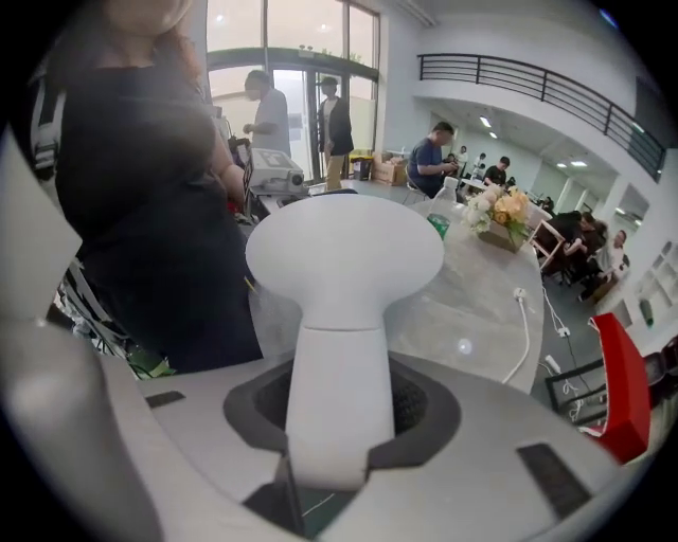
Taking depth into account, what's the distance between point (462, 264) and point (393, 346)? (in cm)

36.1

Taking depth into account, what's the distance between point (275, 173) and point (438, 142)? (in cm)

202.4

Taking depth into account, what's the distance between point (489, 304) and point (374, 147)? (in cm)

483.6

